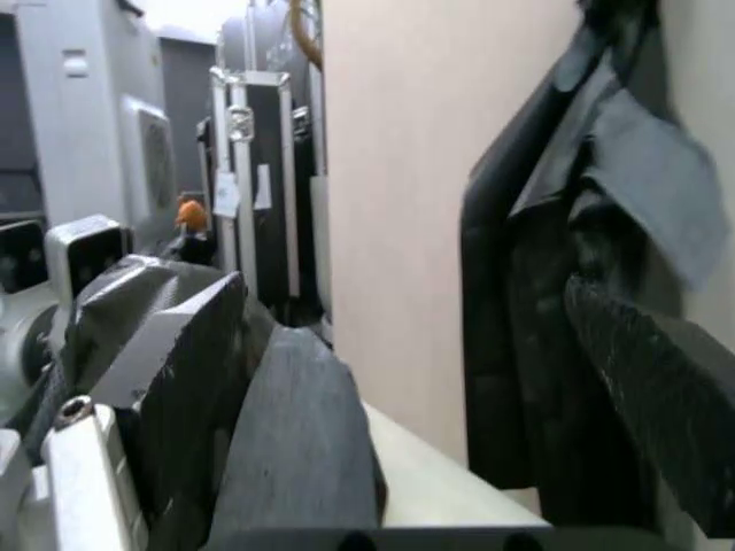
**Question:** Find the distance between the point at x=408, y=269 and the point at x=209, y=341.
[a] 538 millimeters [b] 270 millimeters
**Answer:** [a] 538 millimeters

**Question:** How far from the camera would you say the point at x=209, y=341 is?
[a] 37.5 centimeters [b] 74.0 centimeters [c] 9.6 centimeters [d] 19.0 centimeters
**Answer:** [c] 9.6 centimeters

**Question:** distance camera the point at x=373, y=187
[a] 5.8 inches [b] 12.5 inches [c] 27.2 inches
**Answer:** [c] 27.2 inches

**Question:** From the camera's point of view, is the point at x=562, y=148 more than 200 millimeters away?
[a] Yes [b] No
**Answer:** [a] Yes

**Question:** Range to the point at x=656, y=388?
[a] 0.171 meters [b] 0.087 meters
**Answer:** [b] 0.087 meters

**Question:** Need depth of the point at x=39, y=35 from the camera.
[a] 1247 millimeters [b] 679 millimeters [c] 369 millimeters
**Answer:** [a] 1247 millimeters

